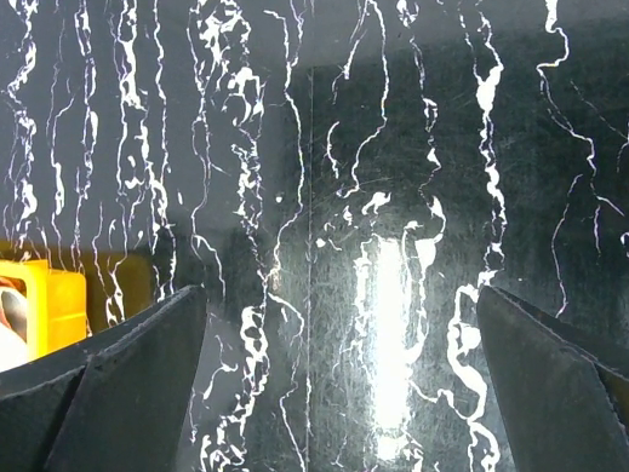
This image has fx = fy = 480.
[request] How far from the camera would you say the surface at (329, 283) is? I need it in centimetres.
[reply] 35.0 cm.
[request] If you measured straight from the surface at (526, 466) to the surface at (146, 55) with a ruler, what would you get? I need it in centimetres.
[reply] 43.9 cm.
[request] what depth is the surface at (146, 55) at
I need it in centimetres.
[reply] 43.3 cm.
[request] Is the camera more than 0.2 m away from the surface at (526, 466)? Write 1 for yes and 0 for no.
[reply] 0
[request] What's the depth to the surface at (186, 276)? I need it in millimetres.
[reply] 420 mm.
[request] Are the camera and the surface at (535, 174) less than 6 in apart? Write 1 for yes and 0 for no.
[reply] 0
